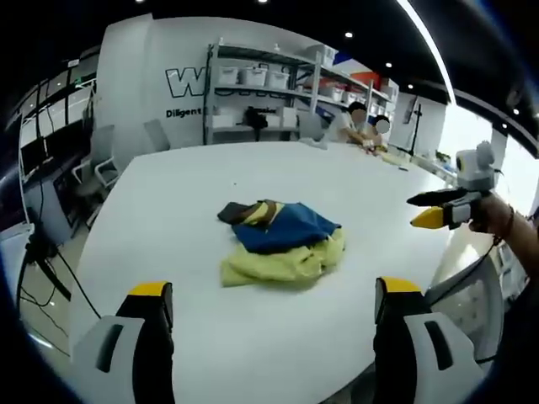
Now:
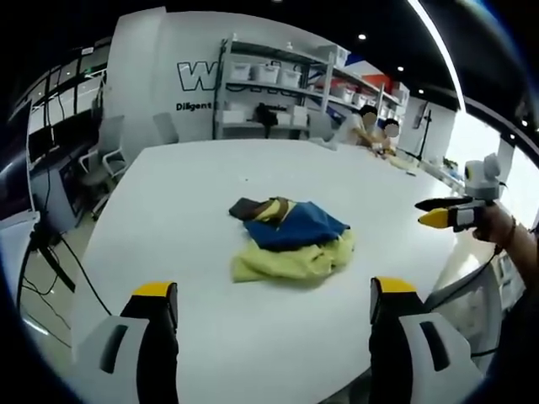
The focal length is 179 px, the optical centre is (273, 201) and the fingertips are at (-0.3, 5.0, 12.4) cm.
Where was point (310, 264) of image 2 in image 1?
[299, 266]
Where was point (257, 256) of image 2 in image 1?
[246, 260]
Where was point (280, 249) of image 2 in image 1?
[268, 252]
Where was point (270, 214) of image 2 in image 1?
[258, 217]
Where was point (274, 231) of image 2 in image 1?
[263, 233]
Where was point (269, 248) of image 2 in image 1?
[257, 251]
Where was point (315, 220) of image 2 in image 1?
[303, 220]
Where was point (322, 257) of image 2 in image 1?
[311, 258]
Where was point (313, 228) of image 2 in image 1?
[302, 229]
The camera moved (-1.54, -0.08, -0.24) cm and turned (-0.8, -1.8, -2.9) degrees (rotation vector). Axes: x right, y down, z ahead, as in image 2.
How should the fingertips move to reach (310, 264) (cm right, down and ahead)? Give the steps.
Match in image 1: (299, 266)
Lens distortion: small
Corrected for the turn = (299, 266) rotated by (0.8, 1.8, 2.9) degrees = (301, 265)
Disparity in x = 301 − 310 = -9 px, too small to triangulate
Depth by eye ≈ 28.0 cm
Right of the camera ≈ 6.1 cm
Down from the camera ≈ 10.5 cm
From the fingertips = (right, down, depth) − fingertips = (6.1, 10.5, 28.0) − (-0.3, 5.0, 12.4) = (6.4, 5.5, 15.6) cm
Between the fingers? no
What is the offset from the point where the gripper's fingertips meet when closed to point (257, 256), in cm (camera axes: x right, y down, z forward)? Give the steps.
Match in image 1: (246, 260)
Lens distortion: small
Corrected for the turn = (246, 260) rotated by (0.8, 1.8, 2.9) degrees = (249, 256)
Disparity in x = 249 − 257 = -8 px, too small to triangulate
Depth by eye ≈ 31.3 cm
Right of the camera ≈ -2.9 cm
Down from the camera ≈ 9.9 cm
From the fingertips = (right, down, depth) − fingertips = (-2.9, 9.9, 31.3) − (-0.3, 5.0, 12.4) = (-2.6, 4.9, 18.9) cm
Between the fingers? no
